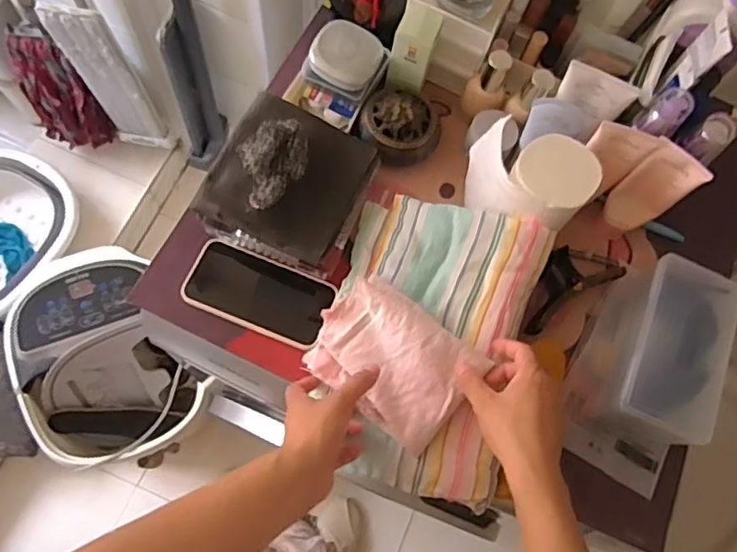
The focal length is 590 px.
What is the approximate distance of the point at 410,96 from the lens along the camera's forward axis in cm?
64.4

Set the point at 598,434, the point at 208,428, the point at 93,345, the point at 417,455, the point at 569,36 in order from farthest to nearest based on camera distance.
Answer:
1. the point at 208,428
2. the point at 93,345
3. the point at 569,36
4. the point at 598,434
5. the point at 417,455

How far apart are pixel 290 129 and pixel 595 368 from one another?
402 mm

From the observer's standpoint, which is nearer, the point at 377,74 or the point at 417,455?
the point at 417,455

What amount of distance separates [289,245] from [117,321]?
61.5 centimetres

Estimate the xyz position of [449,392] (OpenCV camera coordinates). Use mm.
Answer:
(72, 104, 525)

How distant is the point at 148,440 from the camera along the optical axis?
105.8 cm

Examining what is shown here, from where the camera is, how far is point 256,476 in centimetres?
41.5

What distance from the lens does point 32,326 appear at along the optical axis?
103.1 cm

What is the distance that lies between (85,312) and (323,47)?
0.69m

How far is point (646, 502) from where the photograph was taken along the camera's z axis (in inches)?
22.78

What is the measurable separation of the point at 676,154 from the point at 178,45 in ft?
2.72

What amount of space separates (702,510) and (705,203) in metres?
0.70

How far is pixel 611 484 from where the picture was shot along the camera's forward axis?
58.5 centimetres

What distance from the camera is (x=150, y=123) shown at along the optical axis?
1.26 m

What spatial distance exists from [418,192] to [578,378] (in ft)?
0.88

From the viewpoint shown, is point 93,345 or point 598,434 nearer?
point 598,434

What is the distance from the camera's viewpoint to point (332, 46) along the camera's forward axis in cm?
63.4

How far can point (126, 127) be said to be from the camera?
1.29 meters

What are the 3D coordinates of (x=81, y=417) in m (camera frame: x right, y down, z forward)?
(-0.522, 0.258, 1.098)

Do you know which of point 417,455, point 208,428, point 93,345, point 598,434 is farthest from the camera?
point 208,428

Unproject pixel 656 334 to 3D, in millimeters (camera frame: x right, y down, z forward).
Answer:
(277, 56, 564)
